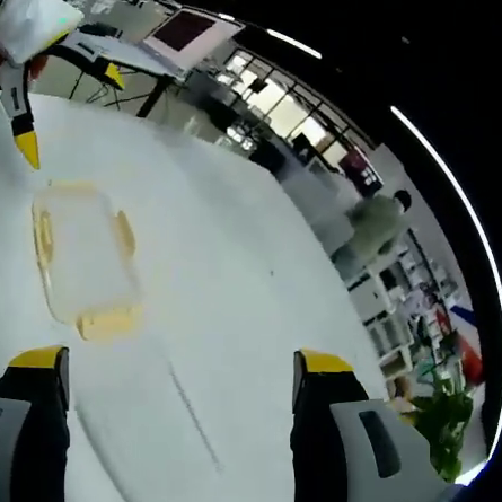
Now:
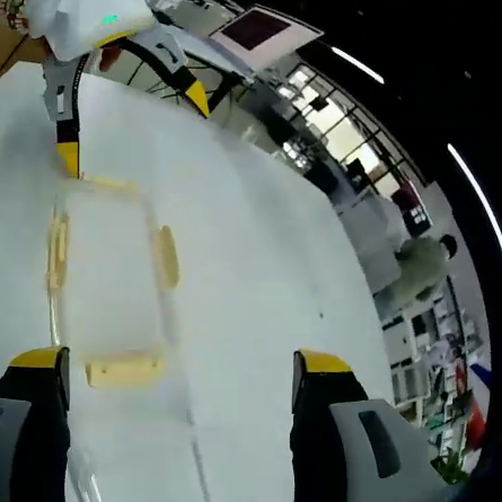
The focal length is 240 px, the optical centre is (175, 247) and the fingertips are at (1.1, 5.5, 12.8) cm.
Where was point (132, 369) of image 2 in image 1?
[113, 318]
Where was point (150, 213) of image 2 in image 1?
[107, 203]
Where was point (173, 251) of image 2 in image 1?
[129, 229]
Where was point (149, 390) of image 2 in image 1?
[129, 335]
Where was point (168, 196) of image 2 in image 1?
[120, 190]
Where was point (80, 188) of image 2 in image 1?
[53, 192]
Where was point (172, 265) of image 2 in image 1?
[129, 239]
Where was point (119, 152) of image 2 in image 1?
[74, 159]
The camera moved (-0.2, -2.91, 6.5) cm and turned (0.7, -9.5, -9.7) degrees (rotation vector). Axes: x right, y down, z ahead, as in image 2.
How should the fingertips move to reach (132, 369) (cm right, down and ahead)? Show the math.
Same point in image 1: (113, 318)
Lens distortion: too large to triangulate
Depth by eye ≈ 17.3 cm
Right of the camera ≈ -3.4 cm
Down from the camera ≈ 9.8 cm
From the fingertips = (right, down, depth) − fingertips = (-3.4, 9.8, 17.3) − (1.1, 5.5, 12.8) = (-4.5, 4.3, 4.5) cm
Would the fingertips close on that exact spot? no
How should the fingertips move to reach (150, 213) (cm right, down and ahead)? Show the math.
Same point in image 1: (107, 203)
Lens distortion: too large to triangulate
Depth by eye ≈ 27.1 cm
Right of the camera = (x − centre x) × depth / focal length = (150 − 175) × 27.1 / 240 = -2.8 cm
Down from the camera = (y − centre y) × depth / focal length = (213 − 247) × 27.1 / 240 = -3.8 cm
From the fingertips = (right, down, depth) − fingertips = (-2.8, -3.8, 27.1) − (1.1, 5.5, 12.8) = (-3.9, -9.3, 14.3) cm
Would the fingertips close on that exact spot? no
